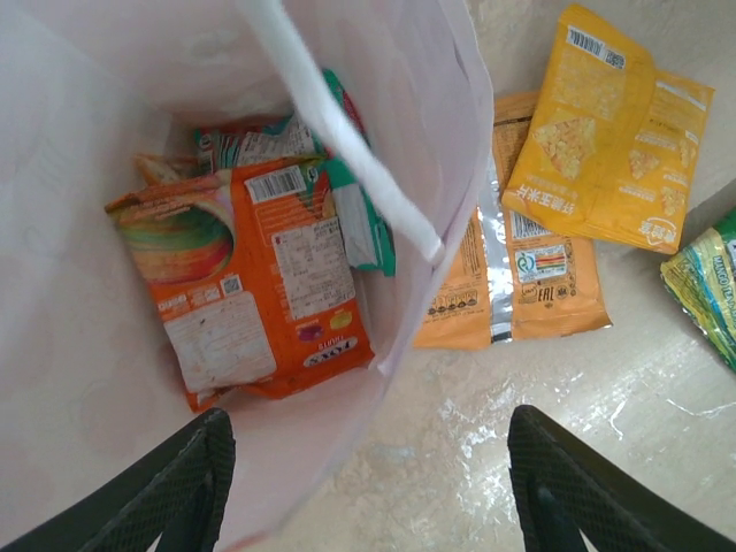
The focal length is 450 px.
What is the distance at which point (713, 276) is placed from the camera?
312 mm

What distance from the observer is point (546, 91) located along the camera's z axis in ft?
0.982

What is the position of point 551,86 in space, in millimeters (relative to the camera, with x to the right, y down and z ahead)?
(126, -125, 298)

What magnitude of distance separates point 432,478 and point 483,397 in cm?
7.6

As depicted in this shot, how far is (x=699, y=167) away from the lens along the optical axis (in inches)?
13.26

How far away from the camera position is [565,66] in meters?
0.300

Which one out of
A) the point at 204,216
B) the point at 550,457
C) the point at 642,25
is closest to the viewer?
the point at 550,457

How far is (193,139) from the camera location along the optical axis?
11.93 inches

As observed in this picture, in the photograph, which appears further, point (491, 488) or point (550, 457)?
point (491, 488)

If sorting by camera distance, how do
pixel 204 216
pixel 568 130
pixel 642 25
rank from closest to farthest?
pixel 204 216 → pixel 568 130 → pixel 642 25

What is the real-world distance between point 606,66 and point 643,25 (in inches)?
2.81

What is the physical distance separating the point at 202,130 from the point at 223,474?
26.5 centimetres

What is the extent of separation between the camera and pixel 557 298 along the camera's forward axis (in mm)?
326

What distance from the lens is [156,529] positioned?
6.4cm

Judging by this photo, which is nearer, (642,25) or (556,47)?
(556,47)

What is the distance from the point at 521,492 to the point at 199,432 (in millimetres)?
61

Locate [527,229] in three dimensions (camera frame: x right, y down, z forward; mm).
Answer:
(116, -31, 315)

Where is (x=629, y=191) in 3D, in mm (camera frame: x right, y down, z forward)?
(187, -57, 312)

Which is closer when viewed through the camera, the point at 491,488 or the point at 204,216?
the point at 204,216

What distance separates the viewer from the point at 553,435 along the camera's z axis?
7.4 cm

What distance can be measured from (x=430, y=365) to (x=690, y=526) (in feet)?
0.981

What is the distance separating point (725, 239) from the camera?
1.015 feet

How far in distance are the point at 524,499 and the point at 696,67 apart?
0.390 metres
